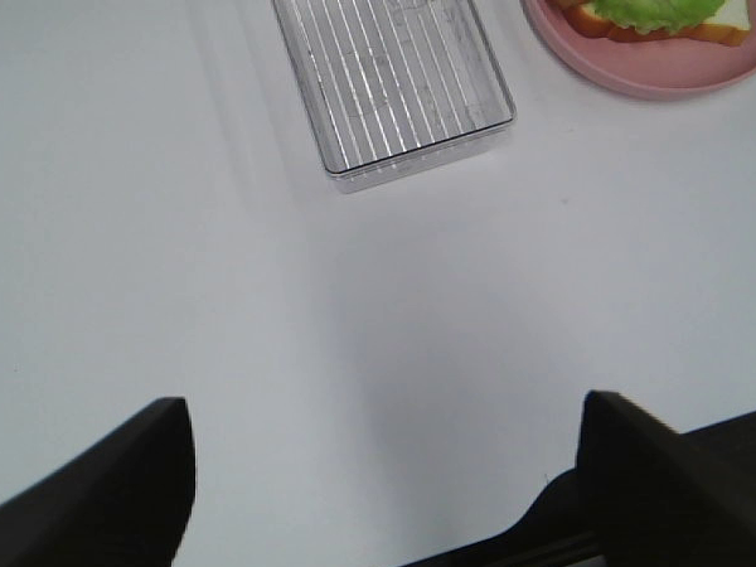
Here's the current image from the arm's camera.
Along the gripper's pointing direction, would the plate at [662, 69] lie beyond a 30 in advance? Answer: nope
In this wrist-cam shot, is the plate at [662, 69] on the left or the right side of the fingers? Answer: right
